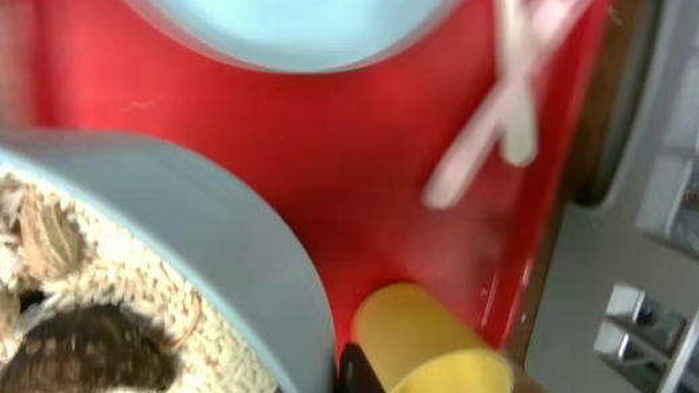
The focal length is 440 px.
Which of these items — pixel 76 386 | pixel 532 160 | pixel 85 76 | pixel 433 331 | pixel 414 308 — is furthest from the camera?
pixel 532 160

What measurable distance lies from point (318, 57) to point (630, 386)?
27.6cm

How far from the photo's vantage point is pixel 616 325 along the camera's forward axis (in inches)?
10.97

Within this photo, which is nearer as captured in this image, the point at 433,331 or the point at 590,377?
the point at 433,331

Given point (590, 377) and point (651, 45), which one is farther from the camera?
point (590, 377)

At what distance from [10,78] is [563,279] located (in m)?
0.350

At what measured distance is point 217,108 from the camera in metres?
0.221

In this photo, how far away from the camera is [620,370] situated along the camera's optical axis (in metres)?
0.281

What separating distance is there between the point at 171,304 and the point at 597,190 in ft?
0.922

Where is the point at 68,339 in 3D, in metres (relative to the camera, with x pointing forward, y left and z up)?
(0.092, 0.062, -0.031)

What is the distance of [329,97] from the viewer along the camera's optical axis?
9.26 inches

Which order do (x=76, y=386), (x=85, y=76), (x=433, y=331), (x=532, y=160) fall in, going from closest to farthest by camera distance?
(x=76, y=386), (x=85, y=76), (x=433, y=331), (x=532, y=160)

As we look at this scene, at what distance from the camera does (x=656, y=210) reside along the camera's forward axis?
0.826 ft

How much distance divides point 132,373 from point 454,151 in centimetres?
20.9

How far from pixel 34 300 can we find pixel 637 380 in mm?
318

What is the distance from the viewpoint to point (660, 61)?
0.787 feet

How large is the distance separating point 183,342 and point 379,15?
18.9cm

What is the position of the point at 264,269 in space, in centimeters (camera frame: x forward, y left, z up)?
(7.4, 1.5, -1.3)

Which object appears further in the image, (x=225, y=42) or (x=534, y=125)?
(x=534, y=125)

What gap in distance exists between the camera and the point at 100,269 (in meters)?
0.092

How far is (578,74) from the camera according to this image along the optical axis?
26.1 cm

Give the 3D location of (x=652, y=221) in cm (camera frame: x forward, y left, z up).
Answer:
(25.4, -17.4, -1.4)

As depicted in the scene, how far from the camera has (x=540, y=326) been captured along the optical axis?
1.118ft
